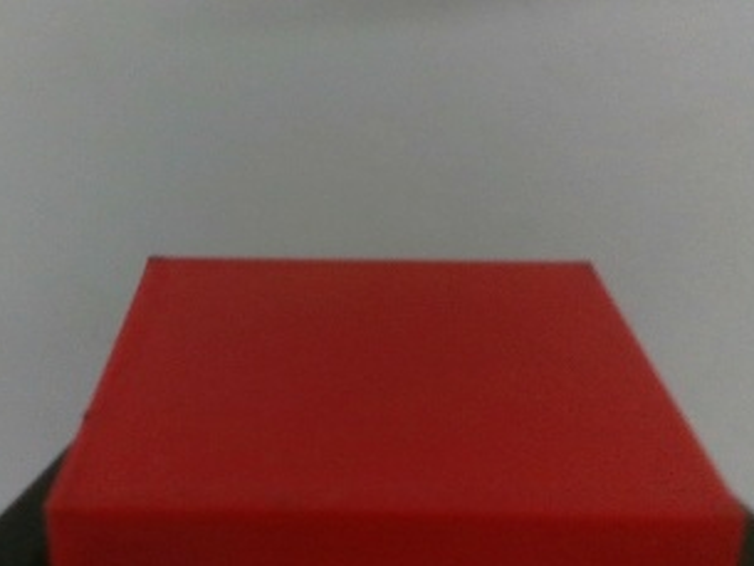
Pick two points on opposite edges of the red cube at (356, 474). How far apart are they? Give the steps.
Real size ≈ 5.6 cm
Edge pixels: (60, 474), (715, 474)
Size in the image = 715 − 60 = 655 px
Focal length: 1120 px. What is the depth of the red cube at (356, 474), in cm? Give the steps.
Distance from the camera = focal length × real size / size in the image = 1120 × 5.6 / 655 = 9.6 cm
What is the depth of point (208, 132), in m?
0.202
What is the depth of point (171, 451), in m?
0.096
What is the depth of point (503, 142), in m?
0.203
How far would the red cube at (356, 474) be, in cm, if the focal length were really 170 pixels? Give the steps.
Distance from the camera = focal length × real size / size in the image = 170 × 5.6 / 655 = 1.5 cm
